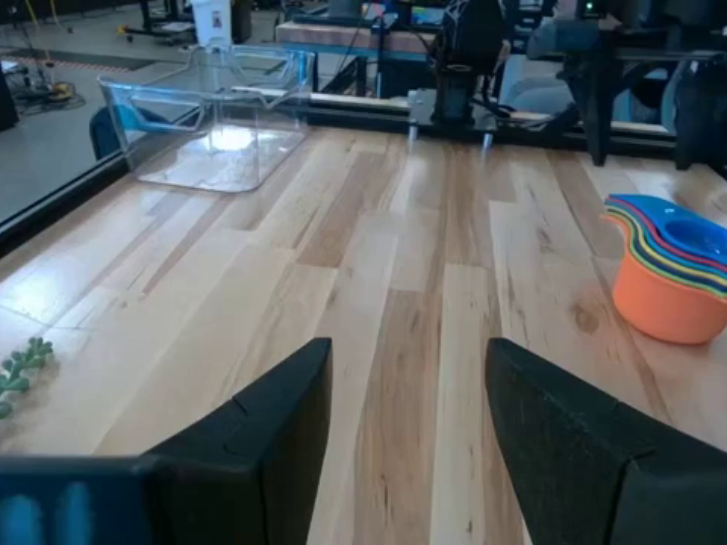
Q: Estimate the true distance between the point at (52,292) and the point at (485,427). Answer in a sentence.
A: The distance is about 12.9 inches.
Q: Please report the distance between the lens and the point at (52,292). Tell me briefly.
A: 14.6 inches.
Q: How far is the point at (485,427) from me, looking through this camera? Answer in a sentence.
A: It's 11.1 inches away.
